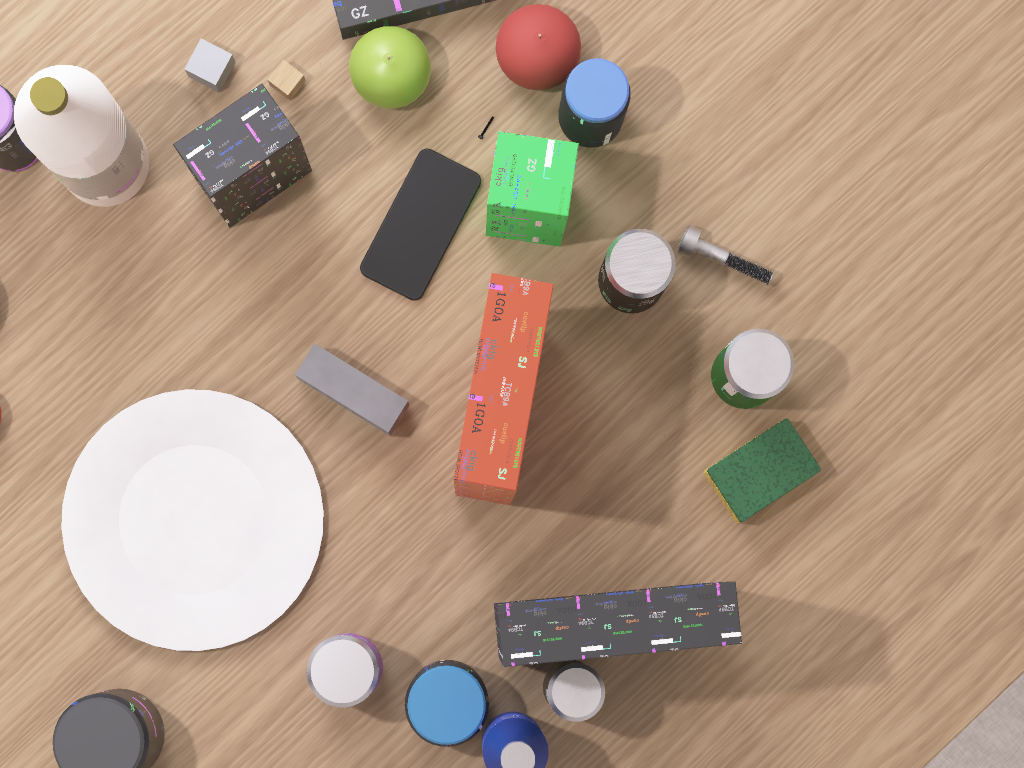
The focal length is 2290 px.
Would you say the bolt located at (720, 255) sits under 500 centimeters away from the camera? Yes.
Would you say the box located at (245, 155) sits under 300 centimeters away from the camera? Yes.
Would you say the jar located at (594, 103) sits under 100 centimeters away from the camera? No.
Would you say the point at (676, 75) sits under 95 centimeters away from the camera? No.
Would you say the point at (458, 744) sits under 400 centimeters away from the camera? Yes.
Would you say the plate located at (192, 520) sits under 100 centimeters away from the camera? No.
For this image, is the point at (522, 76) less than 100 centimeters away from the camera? No.
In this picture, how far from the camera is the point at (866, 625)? Roughly 224 centimeters.
